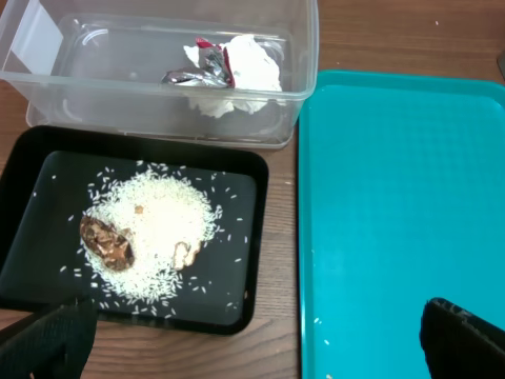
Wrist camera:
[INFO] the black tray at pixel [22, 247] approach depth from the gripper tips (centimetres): 21.9
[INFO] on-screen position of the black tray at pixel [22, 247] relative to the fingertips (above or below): above
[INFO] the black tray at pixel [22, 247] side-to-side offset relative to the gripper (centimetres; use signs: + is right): -24.7
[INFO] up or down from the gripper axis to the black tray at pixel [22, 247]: down
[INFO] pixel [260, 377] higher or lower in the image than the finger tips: lower
